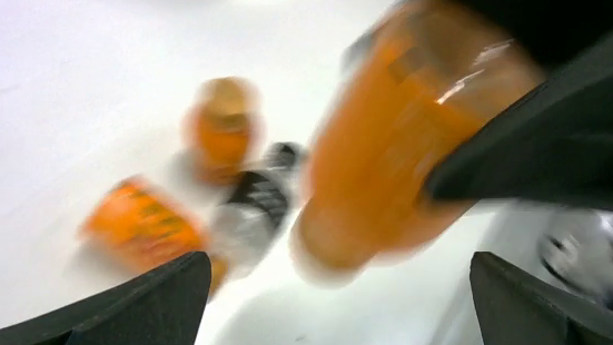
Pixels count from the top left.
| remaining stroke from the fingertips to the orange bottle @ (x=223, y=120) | 8.0 inches |
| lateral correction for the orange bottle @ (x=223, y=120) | left |
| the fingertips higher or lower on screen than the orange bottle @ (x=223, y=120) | lower |
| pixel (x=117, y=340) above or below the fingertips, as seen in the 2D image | below |
